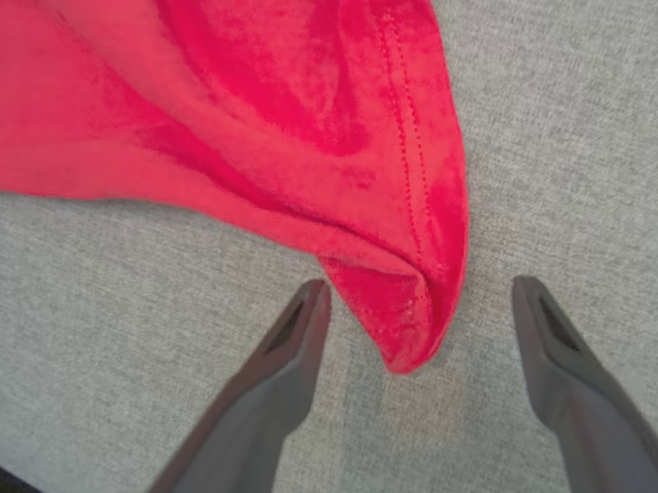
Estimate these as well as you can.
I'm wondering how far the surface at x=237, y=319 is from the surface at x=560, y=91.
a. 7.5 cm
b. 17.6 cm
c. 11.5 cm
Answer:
c. 11.5 cm
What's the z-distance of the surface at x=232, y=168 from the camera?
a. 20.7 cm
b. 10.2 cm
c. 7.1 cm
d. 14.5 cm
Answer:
d. 14.5 cm
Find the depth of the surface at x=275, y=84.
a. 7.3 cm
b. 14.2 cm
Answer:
b. 14.2 cm
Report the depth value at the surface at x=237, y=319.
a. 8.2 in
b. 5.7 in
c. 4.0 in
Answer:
b. 5.7 in
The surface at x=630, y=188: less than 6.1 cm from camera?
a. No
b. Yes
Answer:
a. No
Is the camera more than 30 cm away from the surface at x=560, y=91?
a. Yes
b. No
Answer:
b. No
